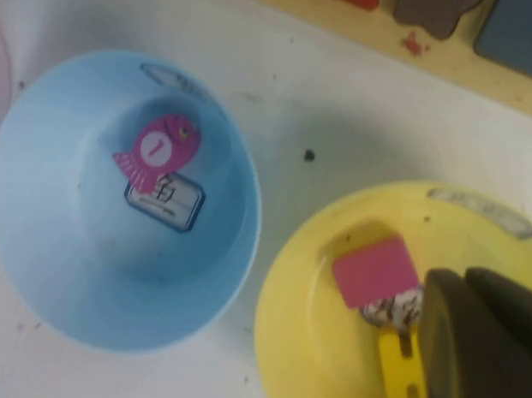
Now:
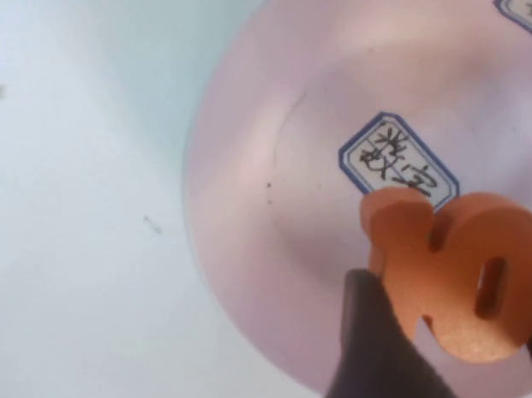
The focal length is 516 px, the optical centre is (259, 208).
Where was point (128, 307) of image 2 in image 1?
out of view
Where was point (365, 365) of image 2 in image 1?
on the gripper
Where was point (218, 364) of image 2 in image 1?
out of view
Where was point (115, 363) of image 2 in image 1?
out of view
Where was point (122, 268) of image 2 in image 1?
out of view
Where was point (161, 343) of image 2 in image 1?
out of view
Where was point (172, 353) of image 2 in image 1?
out of view
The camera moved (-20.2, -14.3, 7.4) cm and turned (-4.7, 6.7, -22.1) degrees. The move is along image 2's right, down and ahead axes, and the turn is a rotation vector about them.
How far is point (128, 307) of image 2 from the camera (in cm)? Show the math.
Match in image 1: out of view, so can't triangulate
Depth ≈ 20.5 cm
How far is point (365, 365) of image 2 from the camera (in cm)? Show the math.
Match in image 1: it moves with the camera, so can't triangulate
Depth ≈ 7.8 cm
